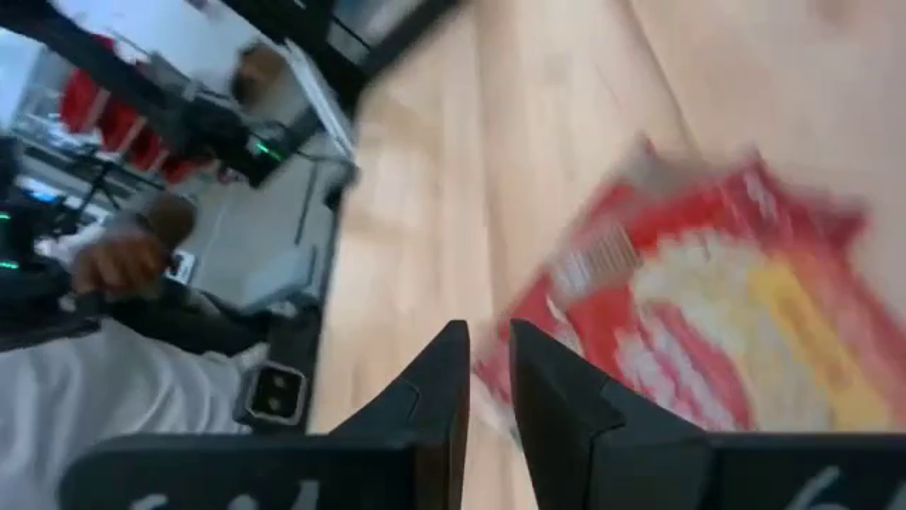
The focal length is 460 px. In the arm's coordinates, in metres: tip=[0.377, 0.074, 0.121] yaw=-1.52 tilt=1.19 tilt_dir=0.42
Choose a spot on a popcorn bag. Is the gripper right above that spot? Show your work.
Popcorn bag: pixel (700, 291)
Going straight down, the gripper lands at: (680, 450)
Gap right in the image ≈ 0.031 m
Gap up in the image ≈ 0.054 m
Image right, in the arm's axes = (cos(yaw), sin(yaw)) = (cos(-1.52), sin(-1.52)) = (0.051, -0.999)
Image up, in the arm's axes = (-sin(yaw), cos(yaw)) = (0.999, 0.051)
Move = gap right × image right + gap up × image up = 0.031 × (0.051, -0.999) + 0.054 × (0.999, 0.051) = (0.056, -0.028) m
Goal = tip + move = (0.377, 0.074) + (0.056, -0.028) = (0.433, 0.046) m
Length of the move = √(0.056² + (-0.028)²) = 0.063 m
Lined up (within 0.02 m)? 0.063 ≥ 0.02, so no
